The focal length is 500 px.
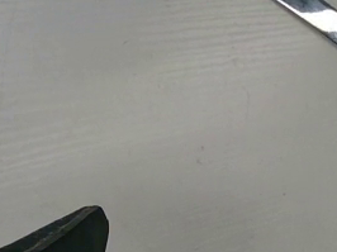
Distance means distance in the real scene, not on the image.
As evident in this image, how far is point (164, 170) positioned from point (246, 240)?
0.227 feet

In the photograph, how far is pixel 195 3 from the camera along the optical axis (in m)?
0.275

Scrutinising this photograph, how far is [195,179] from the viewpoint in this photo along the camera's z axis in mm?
286

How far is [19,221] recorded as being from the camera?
265 mm

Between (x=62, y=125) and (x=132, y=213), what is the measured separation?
0.197ft

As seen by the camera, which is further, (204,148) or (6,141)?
(204,148)

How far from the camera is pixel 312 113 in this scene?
29.9cm

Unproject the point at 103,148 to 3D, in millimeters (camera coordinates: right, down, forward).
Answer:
(-33, 12, 271)

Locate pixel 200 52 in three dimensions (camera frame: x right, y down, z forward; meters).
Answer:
(0.019, -0.040, 0.278)

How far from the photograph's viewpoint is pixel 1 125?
10.19 inches

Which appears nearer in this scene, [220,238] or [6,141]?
[6,141]

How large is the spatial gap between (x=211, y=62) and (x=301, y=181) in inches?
3.68

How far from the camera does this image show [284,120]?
29.5 centimetres

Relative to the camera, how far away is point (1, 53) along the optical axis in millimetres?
255

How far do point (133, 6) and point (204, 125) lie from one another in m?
0.074

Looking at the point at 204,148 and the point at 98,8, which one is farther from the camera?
the point at 204,148

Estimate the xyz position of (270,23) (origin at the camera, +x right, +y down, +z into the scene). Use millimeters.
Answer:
(59, -59, 286)

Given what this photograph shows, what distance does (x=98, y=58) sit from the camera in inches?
10.47

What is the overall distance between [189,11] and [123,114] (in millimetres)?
66

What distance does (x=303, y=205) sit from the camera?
0.305 meters
